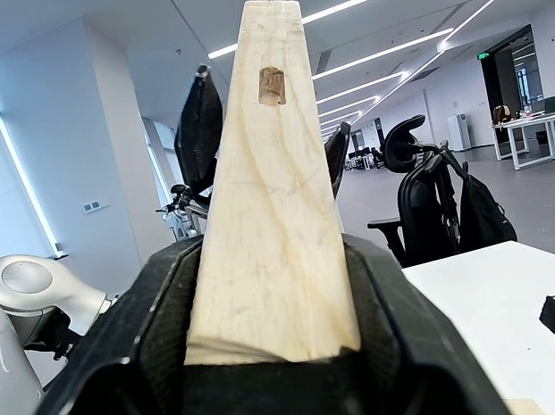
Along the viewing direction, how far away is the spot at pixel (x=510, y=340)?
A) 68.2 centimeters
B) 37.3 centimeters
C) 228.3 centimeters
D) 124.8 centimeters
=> B
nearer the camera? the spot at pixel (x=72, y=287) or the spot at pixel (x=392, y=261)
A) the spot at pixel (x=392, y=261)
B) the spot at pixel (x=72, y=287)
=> A
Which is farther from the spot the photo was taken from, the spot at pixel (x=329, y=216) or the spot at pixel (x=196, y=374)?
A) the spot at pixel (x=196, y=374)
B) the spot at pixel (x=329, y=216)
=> B
